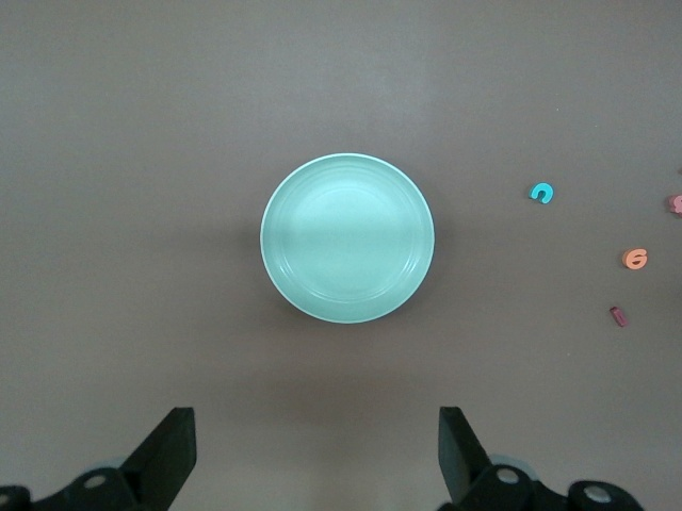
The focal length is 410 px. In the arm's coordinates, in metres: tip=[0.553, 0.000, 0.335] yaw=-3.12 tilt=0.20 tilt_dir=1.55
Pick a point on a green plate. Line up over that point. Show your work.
Green plate: pixel (346, 228)
Where the gripper would land: (337, 232)
Offset right in the image ≈ 0.011 m
Offset up in the image ≈ 0.005 m
Image right, in the arm's axes = (cos(yaw), sin(yaw)) = (cos(-3.12), sin(-3.12)) = (-1.000, -0.022)
Image up, in the arm's axes = (-sin(yaw), cos(yaw)) = (0.022, -1.000)
Move = offset right × image right + offset up × image up = 0.011 × (-1.000, -0.022) + 0.005 × (0.022, -1.000) = (-0.011, -0.005) m
Target = tip + move = (0.553, 0.000) + (-0.011, -0.005) = (0.542, -0.005) m
Distance to move = √((-0.011)² + (-0.005)²) = 0.012 m
Lined up before moving (within 0.02 m)? 0.012 < 0.02, so yes
